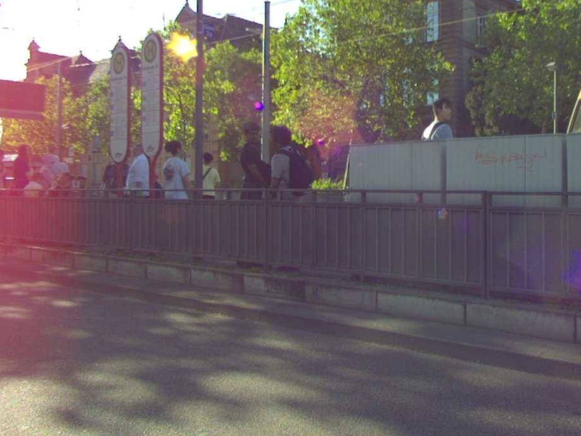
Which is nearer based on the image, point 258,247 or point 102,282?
point 258,247

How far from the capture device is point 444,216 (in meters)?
5.75

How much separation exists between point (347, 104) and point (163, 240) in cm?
3125

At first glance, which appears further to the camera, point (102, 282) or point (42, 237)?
point (42, 237)

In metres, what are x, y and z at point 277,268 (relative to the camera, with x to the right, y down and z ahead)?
(-0.13, 0.57, 7.67)

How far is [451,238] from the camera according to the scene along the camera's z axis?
5.66 meters

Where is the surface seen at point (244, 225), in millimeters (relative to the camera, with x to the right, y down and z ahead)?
(-531, 81, 7776)

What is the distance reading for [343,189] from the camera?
6.54 metres

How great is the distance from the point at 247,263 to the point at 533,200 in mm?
3639

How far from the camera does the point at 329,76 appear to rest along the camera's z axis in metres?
33.7

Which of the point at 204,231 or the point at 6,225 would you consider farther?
the point at 6,225

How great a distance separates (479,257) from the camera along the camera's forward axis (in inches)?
215

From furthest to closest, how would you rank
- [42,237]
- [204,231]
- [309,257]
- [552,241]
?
[42,237]
[204,231]
[309,257]
[552,241]

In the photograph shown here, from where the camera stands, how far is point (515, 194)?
531 centimetres

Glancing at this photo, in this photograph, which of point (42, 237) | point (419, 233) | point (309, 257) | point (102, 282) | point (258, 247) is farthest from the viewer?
point (42, 237)

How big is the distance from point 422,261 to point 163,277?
404 centimetres

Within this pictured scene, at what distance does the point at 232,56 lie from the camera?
52.1 metres

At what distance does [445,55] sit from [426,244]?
131 feet

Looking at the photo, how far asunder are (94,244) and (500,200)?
6.74 m

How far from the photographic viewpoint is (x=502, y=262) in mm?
5336

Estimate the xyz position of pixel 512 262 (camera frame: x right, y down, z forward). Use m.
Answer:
(1.90, 0.38, 5.23)

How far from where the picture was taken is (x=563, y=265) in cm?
490

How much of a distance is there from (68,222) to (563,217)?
26.6ft
